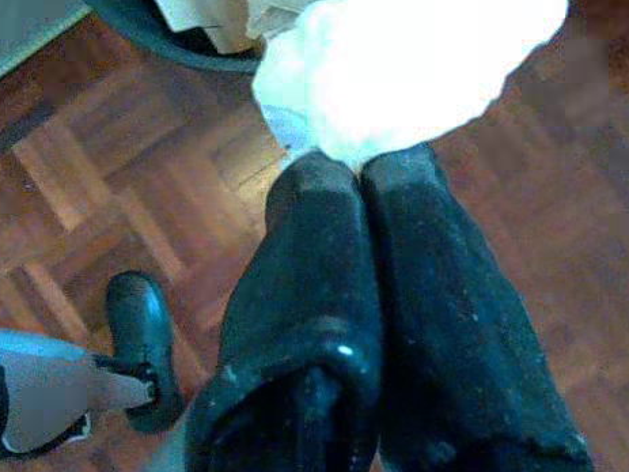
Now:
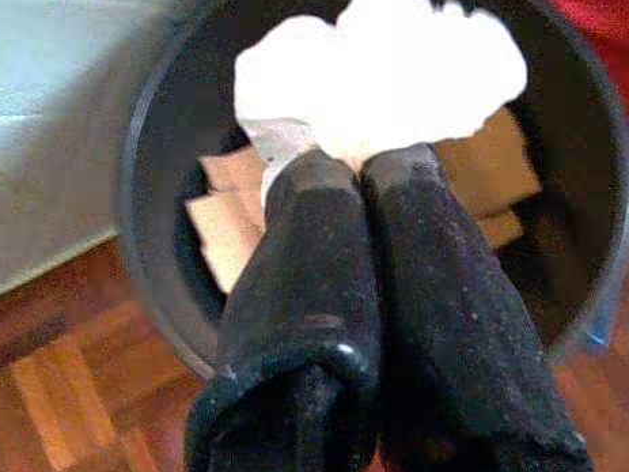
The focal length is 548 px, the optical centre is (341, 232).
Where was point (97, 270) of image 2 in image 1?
[69, 59]
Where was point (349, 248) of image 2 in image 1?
on the gripper
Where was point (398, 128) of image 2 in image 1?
moved
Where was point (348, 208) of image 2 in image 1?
on the gripper
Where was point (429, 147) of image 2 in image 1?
on the gripper
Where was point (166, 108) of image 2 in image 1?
out of view
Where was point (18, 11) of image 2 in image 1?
out of view
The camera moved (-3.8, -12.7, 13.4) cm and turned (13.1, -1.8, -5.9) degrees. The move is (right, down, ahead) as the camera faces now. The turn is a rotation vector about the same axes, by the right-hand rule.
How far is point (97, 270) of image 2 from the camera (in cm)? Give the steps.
In image 1: (69, 59)
Lens distortion: small
Corrected for the turn = (69, 59) rotated by (-13.1, 1.8, 5.9) degrees = (114, 167)
Parallax in y = 167 − 270 = -103 px
Pixels from centre = 167 − 232 = -65 px
Depth = (focal length × move down − pixels from centre × move ahead) ÷ parallax = (548 × (-12.7) − (-65) × 13.4) ÷ (-103) = (-6959.6 − (-871)) ÷ (-103) = -6088.6 ÷ (-103) = 59.1 cm
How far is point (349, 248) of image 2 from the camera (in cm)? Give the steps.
In image 1: it moves with the camera, so can't triangulate
Estimated depth ≈ 6.0 cm
